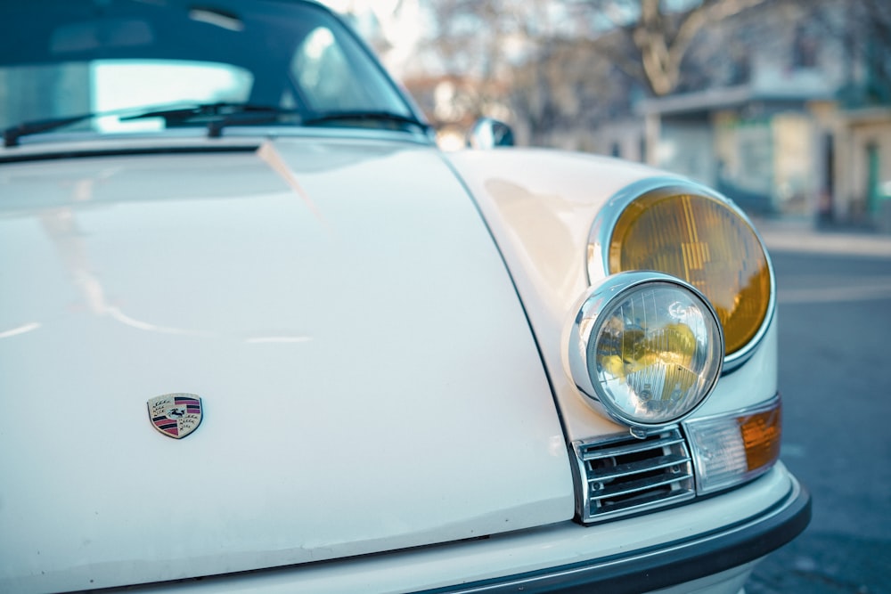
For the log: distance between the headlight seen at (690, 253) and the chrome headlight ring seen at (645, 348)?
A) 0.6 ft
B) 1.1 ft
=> A) 0.6 ft
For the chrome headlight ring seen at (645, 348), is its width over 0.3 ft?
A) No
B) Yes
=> B) Yes
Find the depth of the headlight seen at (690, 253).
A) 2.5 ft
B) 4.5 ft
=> B) 4.5 ft
